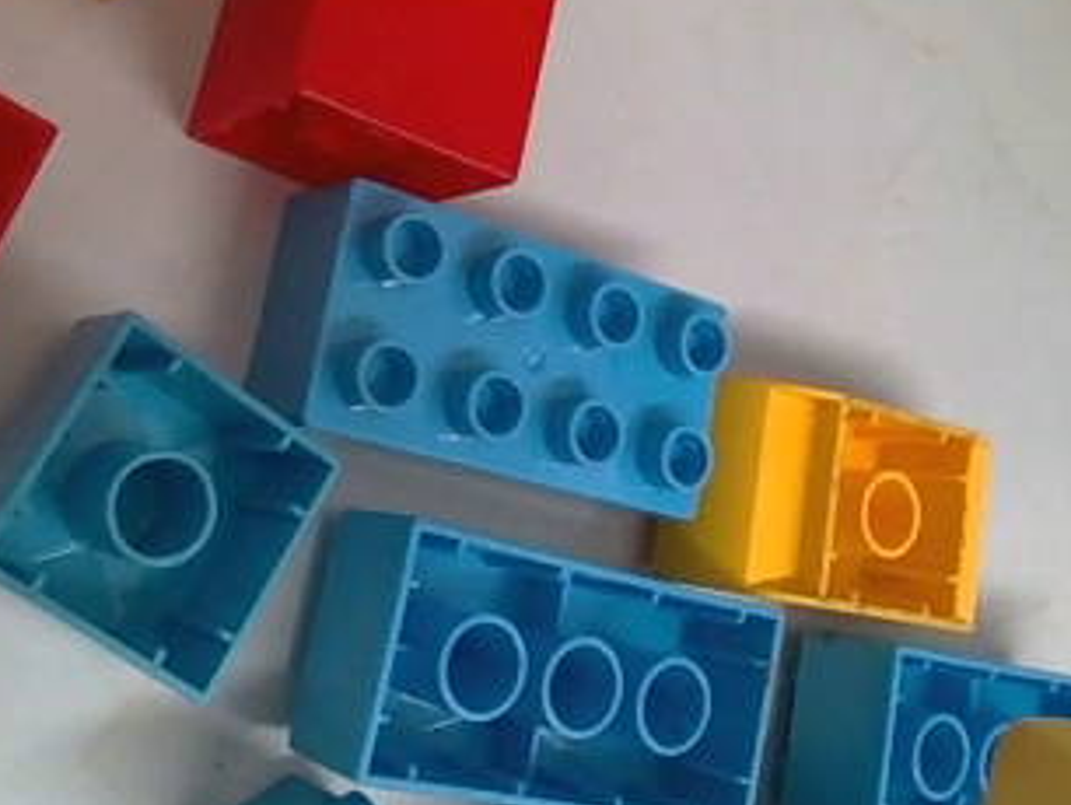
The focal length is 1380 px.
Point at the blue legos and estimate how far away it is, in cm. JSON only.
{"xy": [547, 673], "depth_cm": 17.5}
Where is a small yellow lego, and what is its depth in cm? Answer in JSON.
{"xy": [852, 505], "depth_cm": 20.9}
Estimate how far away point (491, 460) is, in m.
0.176
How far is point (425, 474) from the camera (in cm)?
19.3
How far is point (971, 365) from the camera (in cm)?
25.6
